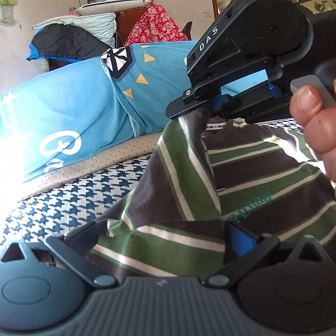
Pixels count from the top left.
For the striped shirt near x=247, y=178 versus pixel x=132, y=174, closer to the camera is the striped shirt near x=247, y=178.
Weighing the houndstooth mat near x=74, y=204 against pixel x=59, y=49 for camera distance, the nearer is the houndstooth mat near x=74, y=204.
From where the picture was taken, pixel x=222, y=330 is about 0.036 m away.
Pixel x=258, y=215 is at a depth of 0.191 m.
